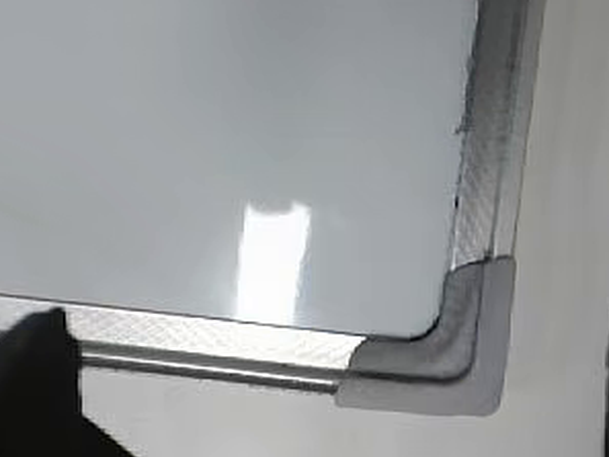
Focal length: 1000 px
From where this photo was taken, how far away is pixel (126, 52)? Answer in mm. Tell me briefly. About 293 mm.
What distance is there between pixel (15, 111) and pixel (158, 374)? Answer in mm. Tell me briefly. That's roughly 89 mm.
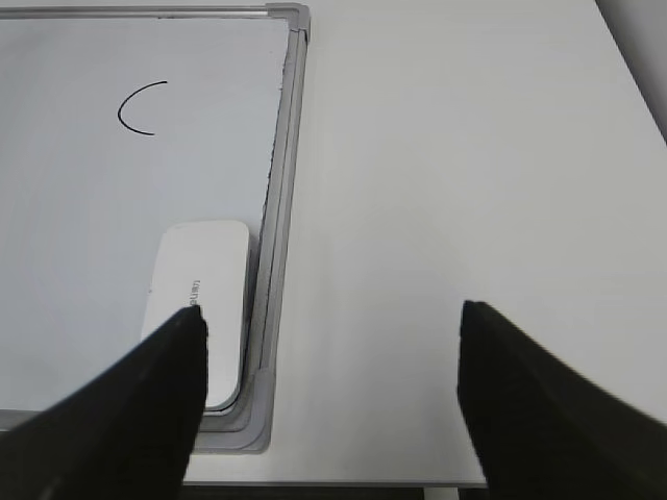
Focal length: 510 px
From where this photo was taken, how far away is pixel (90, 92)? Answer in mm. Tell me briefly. About 494 mm.
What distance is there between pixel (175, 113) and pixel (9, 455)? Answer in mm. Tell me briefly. That's roughly 445 mm.
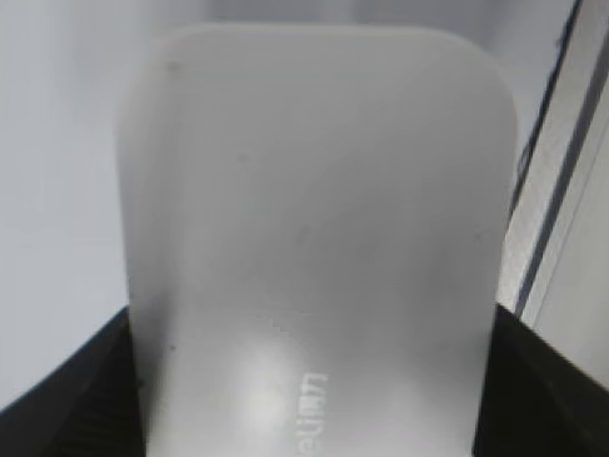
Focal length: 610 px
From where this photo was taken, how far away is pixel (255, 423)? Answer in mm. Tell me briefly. About 114 mm.
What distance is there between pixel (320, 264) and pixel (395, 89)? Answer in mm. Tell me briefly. That's roughly 31 mm.
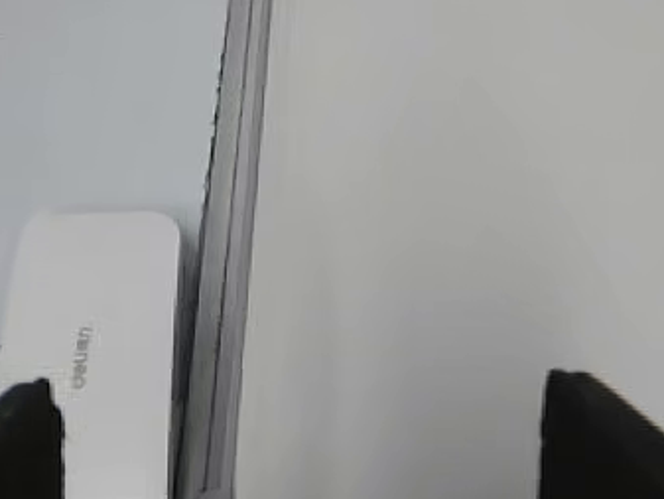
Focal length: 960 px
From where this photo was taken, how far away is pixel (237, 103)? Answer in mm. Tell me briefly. About 426 mm.
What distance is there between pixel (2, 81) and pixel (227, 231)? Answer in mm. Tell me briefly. That's roughly 138 mm.
